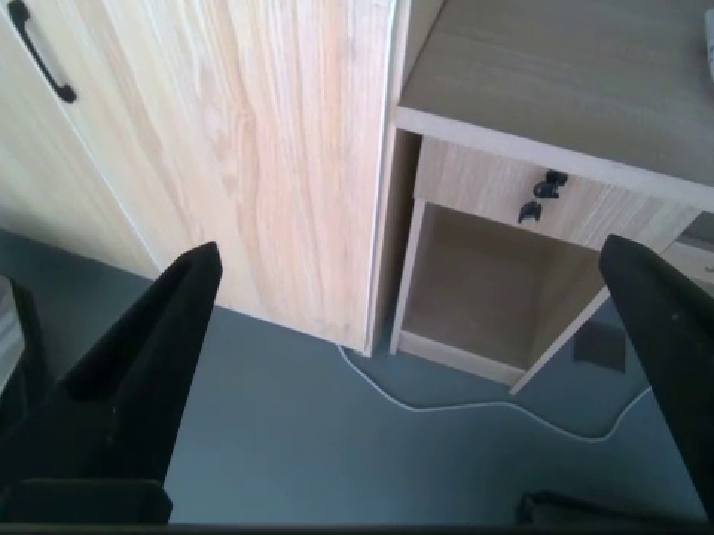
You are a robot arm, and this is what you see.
The real-world distance between the spot at 58,303 and the spot at 540,63 is approximately 43.3 in.
The real-world distance between the spot at 574,366 and the spot at 476,250 is approximately 13.8 in.
The real-world distance between the spot at 457,330 and the spot at 455,201 is approximately 18.0 in.
